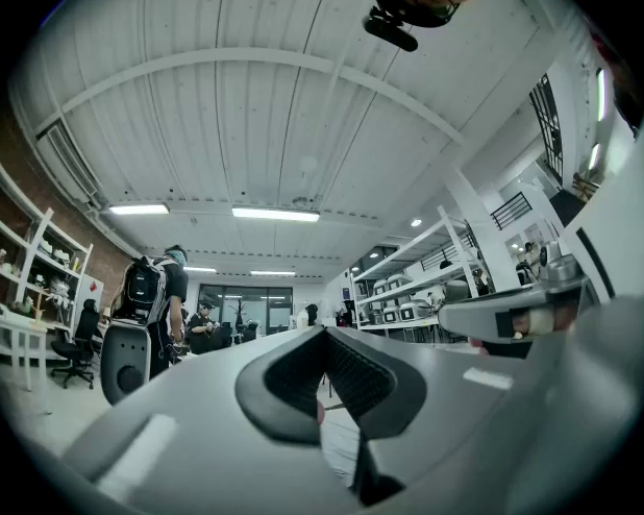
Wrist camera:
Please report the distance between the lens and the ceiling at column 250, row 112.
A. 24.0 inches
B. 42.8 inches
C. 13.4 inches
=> B. 42.8 inches
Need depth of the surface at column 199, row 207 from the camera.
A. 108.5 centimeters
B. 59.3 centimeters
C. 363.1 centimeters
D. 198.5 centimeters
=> D. 198.5 centimeters
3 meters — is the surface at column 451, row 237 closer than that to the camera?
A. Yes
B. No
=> A. Yes
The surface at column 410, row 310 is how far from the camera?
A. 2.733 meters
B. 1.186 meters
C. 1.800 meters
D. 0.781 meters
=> C. 1.800 meters
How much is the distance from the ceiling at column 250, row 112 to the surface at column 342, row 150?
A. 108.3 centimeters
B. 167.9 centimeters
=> A. 108.3 centimeters
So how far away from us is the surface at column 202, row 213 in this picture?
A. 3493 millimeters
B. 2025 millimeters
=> B. 2025 millimeters
